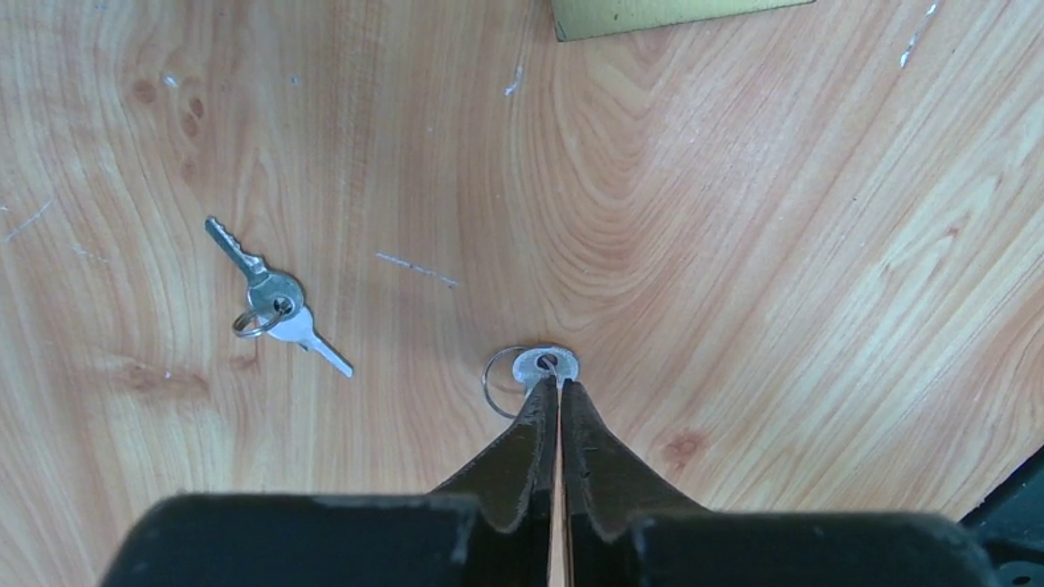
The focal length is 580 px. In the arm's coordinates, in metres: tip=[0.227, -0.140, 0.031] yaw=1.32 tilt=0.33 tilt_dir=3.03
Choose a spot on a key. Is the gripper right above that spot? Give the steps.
Key: pixel (296, 330)
Going straight down, the gripper lands at: (564, 341)
Gap right in the picture ≈ -0.078 m
Gap up in the picture ≈ 0.004 m
Picture right, in the arm's axes = (cos(yaw), sin(yaw)) = (cos(1.32), sin(1.32)) = (0.248, 0.969)
Picture up, in the arm's axes = (-sin(yaw), cos(yaw)) = (-0.969, 0.248)
Move = gap right × picture right + gap up × picture up = -0.078 × (0.248, 0.969) + 0.004 × (-0.969, 0.248) = (-0.023, -0.075) m
New position = tip + move = (0.227, -0.140) + (-0.023, -0.075) = (0.204, -0.215) m
Length of the move = √((-0.023)² + (-0.075)²) = 0.078 m
Lined up (within 0.02 m)? 0.078 ≥ 0.02, so no
